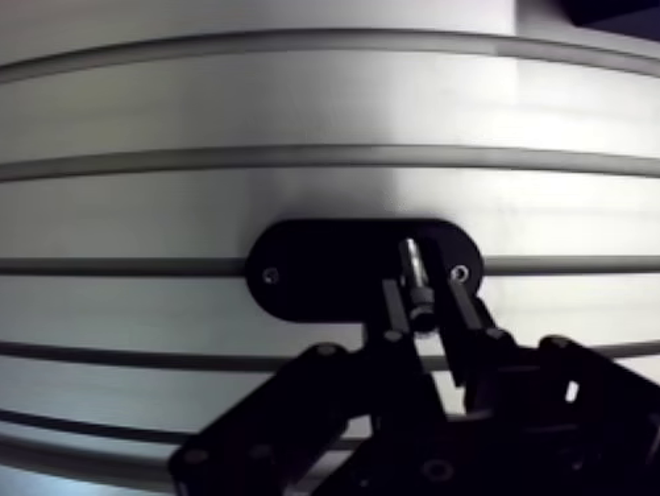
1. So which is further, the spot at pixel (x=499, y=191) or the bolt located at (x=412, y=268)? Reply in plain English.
The spot at pixel (x=499, y=191) is further.
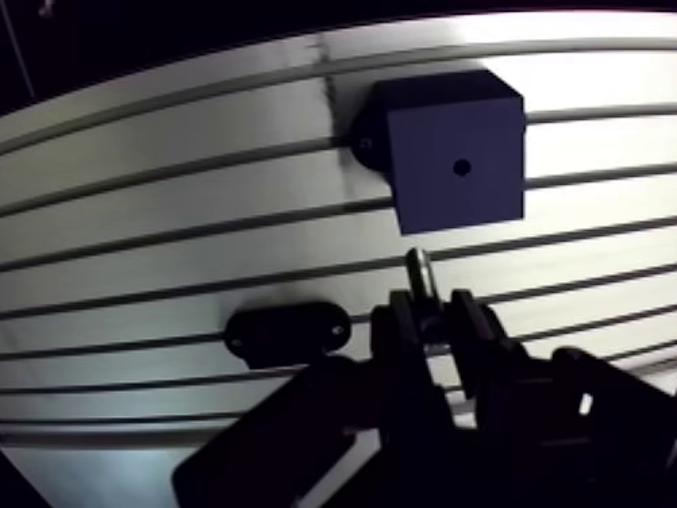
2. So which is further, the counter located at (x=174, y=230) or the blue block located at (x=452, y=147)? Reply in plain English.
The counter is further.
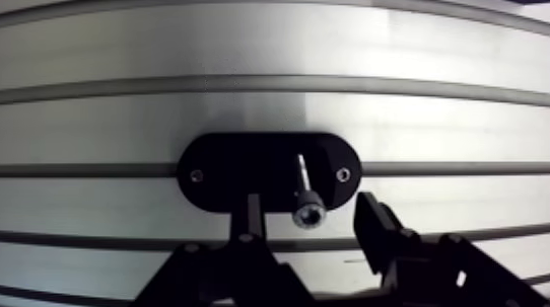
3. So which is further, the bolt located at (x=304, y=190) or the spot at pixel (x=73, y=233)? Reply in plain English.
The spot at pixel (x=73, y=233) is further.
